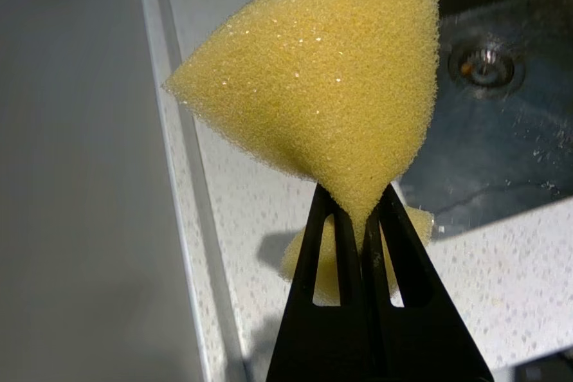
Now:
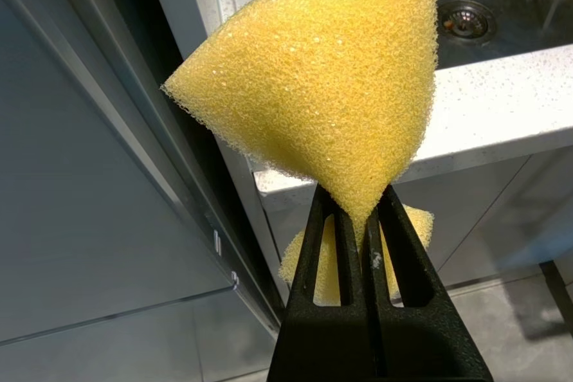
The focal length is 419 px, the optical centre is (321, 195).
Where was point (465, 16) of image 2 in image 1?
[486, 56]
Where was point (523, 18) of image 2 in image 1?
[557, 56]
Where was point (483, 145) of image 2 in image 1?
[535, 354]
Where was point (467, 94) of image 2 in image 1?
[509, 269]
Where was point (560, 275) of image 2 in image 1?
out of view
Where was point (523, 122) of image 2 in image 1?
out of view
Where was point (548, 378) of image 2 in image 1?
out of view
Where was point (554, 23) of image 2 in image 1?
out of view
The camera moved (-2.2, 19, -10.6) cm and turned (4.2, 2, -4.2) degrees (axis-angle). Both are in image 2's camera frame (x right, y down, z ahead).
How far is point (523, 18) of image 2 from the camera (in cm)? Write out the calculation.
Match in image 1: (557, 56)
Lens distortion: small
Corrected for the turn = (557, 56) rotated by (-4.2, -2, 4.2) degrees = (542, 108)
Parallax in y = 108 - 18 = 90 px
Pixels from centre = 108 - 195 = -87 px
Depth = (focal length * move down - pixels from centre * move ahead) / parallax = (419 * 19 - (-87) * (-10.6)) / 90 = (7961 - 922.2) / 90 = 7038.8 / 90 = 78.2 cm
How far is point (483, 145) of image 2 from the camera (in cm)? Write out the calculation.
Match in image 1: (535, 354)
Lens distortion: small
Corrected for the turn = (535, 354) rotated by (-4.2, -2, 4.2) degrees = (510, 402)
Parallax in y = 402 - 145 = 257 px
Pixels from centre = 402 - 195 = 207 px
Depth = (focal length * move down - pixels from centre * move ahead) / parallax = (419 * 19 - 207 * (-10.6)) / 257 = (7961 - (-2194.2)) / 257 = 10155.2 / 257 = 39.5 cm
